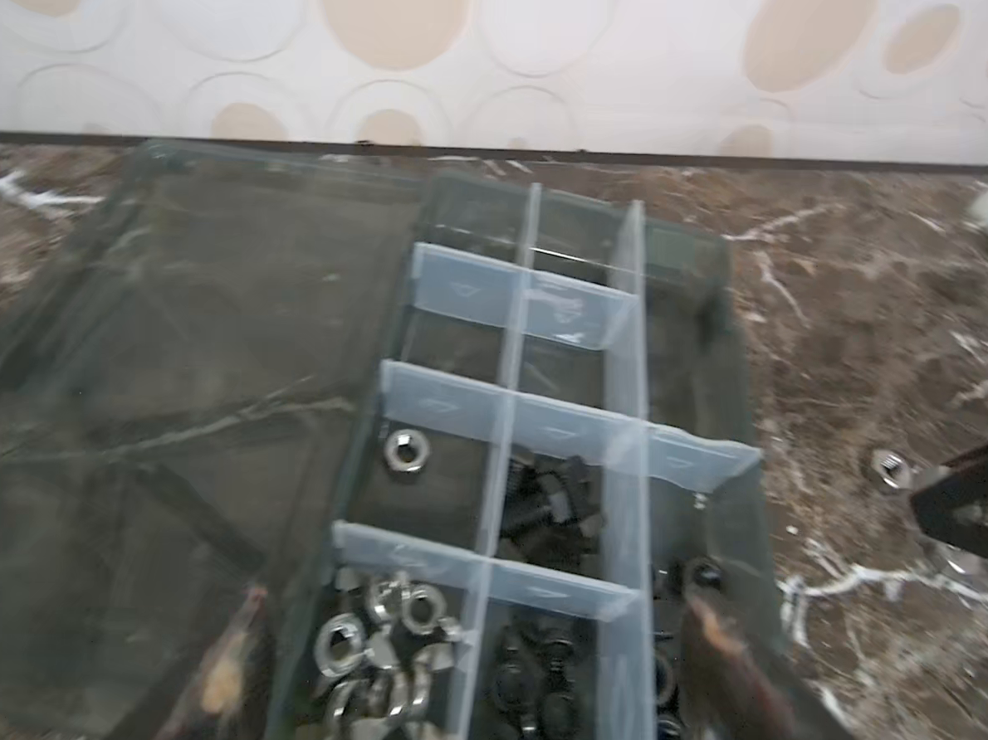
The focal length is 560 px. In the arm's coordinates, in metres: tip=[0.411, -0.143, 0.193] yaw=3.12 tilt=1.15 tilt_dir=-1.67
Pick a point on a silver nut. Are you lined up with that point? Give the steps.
Silver nut: at (406, 451)
Spot straight below the gripper: (407, 715)
Gap right in the picture ≈ -0.007 m
Gap up in the picture ≈ 0.111 m
Picture right, in the arm's axes = (cos(yaw), sin(yaw)) = (cos(3.12), sin(3.12)) = (-1.000, 0.022)
Picture up, in the arm's axes = (-sin(yaw), cos(yaw)) = (-0.022, -1.000)
Move = gap right × picture right + gap up × picture up = -0.007 × (-1.000, 0.022) + 0.111 × (-0.022, -1.000) = (0.005, -0.111) m
New position = tip + move = (0.411, -0.143) + (0.005, -0.111) = (0.416, -0.254) m
Length of the move = √(0.005² + (-0.111)²) = 0.111 m
Lined up (within 0.02 m)? 0.111 ≥ 0.02, so no
